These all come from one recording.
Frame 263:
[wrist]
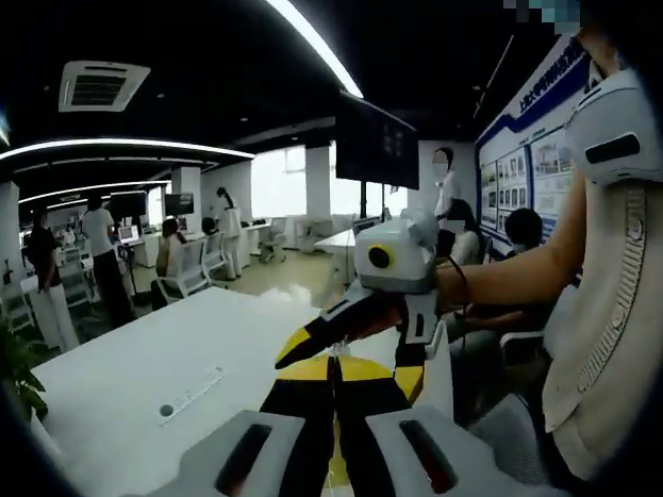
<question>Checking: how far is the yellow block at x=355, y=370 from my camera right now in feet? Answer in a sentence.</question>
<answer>It's about 0.3 ft away.</answer>
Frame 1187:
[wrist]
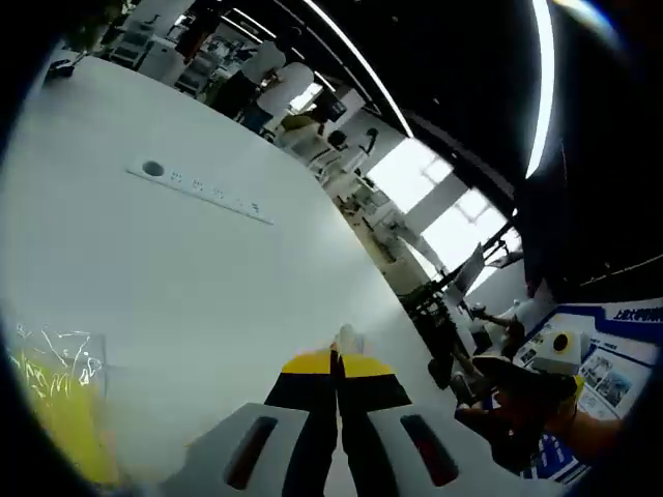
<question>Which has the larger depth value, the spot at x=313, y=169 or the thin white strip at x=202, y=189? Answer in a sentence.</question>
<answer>The spot at x=313, y=169, it's more distant.</answer>
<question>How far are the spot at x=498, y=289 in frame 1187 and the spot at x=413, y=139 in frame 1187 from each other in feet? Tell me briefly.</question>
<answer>About 14.2 ft, straight-line.</answer>
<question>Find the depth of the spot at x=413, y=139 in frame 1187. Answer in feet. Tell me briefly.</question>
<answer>Roughly 17.0 ft.</answer>
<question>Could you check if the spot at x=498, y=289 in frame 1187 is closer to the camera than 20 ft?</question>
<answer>Yep.</answer>
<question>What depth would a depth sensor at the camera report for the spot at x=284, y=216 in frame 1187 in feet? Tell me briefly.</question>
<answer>Around 1.6 ft.</answer>
